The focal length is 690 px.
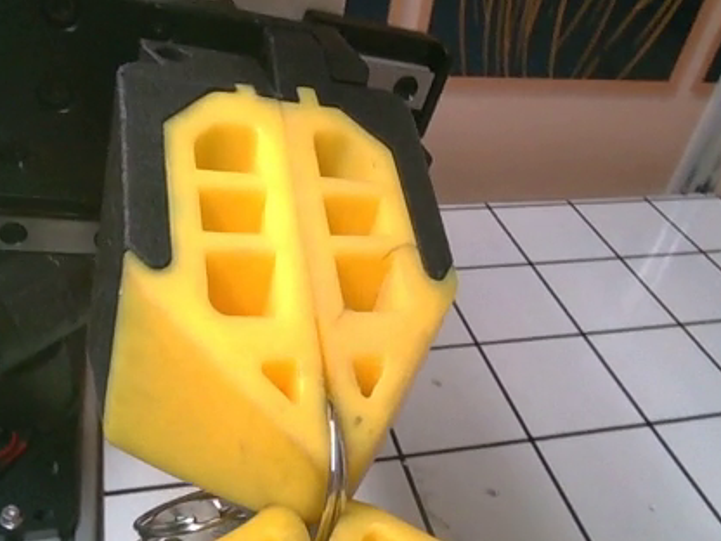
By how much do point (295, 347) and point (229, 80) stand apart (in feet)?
0.161

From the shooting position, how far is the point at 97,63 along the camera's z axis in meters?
0.119

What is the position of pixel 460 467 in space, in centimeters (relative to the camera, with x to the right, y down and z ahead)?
(6.8, 13.5, 47.3)

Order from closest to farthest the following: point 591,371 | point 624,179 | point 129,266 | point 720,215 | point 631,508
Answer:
point 129,266, point 631,508, point 591,371, point 720,215, point 624,179

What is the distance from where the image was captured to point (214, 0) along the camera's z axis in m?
0.127

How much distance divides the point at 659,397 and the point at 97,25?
1.785ft

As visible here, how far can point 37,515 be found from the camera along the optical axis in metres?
0.387

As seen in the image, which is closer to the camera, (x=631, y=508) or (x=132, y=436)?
(x=132, y=436)

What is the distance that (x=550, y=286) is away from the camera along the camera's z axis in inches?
25.86

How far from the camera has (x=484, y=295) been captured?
2.068 feet

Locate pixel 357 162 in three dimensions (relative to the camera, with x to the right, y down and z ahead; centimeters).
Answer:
(-0.1, -1.8, 11.5)

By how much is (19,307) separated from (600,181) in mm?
725

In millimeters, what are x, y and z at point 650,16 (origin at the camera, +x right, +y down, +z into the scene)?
(309, -271, 766)

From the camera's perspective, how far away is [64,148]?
0.127 metres

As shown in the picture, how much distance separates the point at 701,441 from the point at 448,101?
1.377ft

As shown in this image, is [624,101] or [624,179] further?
[624,179]

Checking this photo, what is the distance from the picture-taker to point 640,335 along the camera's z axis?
0.617 m

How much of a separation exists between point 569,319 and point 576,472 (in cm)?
17.0

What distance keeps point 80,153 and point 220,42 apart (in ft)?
0.114

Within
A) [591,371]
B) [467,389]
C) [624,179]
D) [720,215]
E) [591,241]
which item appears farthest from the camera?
[624,179]

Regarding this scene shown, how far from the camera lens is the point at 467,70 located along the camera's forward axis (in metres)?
0.743

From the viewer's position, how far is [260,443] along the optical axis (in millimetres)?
85

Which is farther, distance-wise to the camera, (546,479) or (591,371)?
(591,371)
